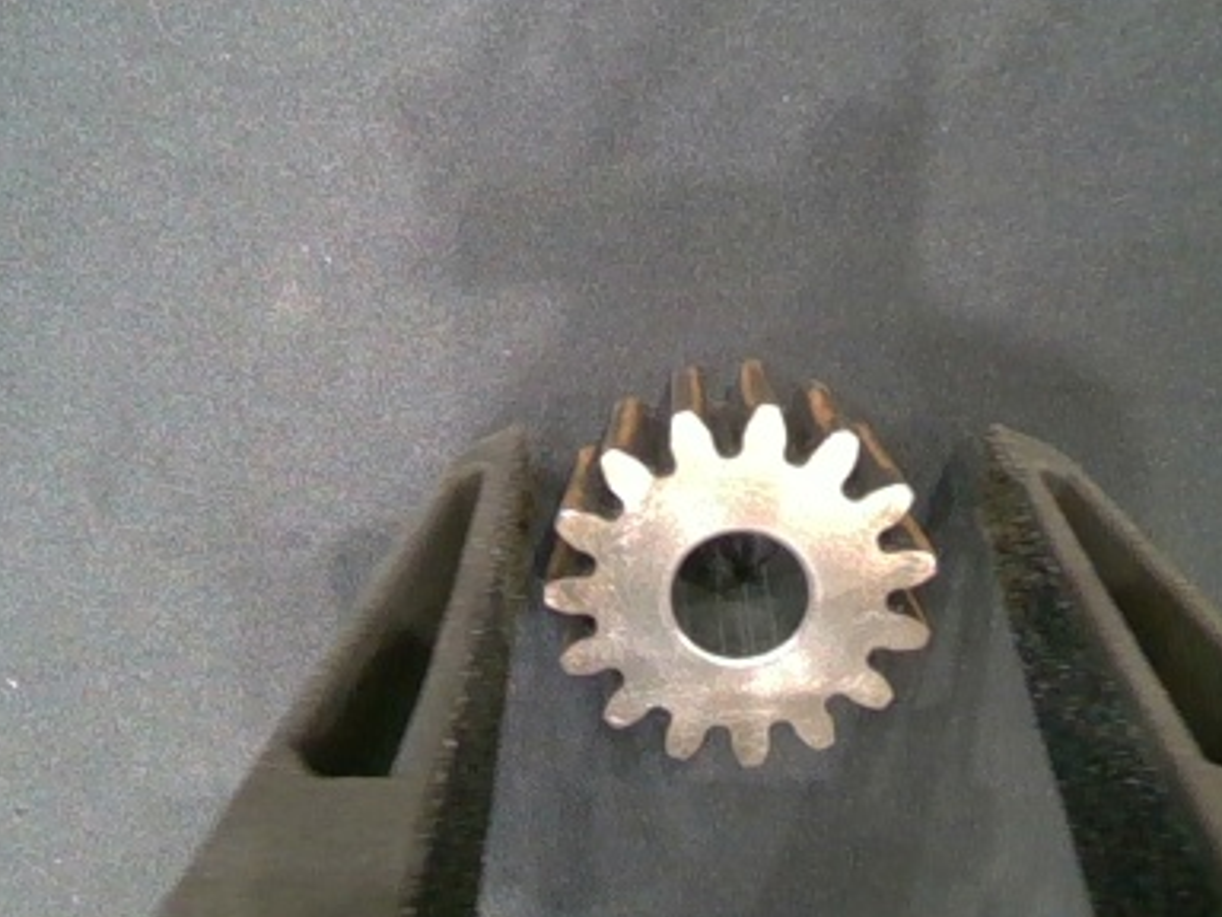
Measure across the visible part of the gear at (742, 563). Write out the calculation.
Actual size ≈ 3.7 cm
Endpoints: (561, 539), (911, 586)
Size in the image = sqrt((911 - 561)^2 + (586 - 539)^2) = 353 px
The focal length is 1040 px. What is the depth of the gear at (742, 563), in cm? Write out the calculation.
Depth = focal length * actual size / size in the image = 1040 * 3.7 / 353 = 10.9 cm
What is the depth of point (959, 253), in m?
0.124
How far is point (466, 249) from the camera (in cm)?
12.5
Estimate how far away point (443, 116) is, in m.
0.120
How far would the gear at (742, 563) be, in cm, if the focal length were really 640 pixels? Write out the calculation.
Depth = focal length * actual size / size in the image = 640 * 3.7 / 353 = 6.7 cm
